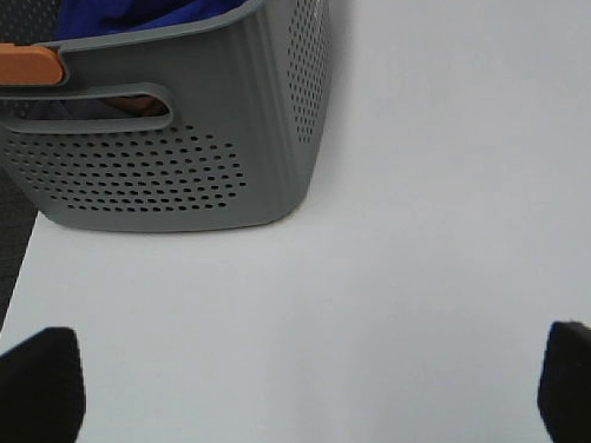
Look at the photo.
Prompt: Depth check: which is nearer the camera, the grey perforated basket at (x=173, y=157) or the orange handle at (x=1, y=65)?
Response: The orange handle

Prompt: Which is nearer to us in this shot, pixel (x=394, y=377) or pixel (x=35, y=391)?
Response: Pixel (x=35, y=391)

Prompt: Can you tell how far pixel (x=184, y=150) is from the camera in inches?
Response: 15.8 inches

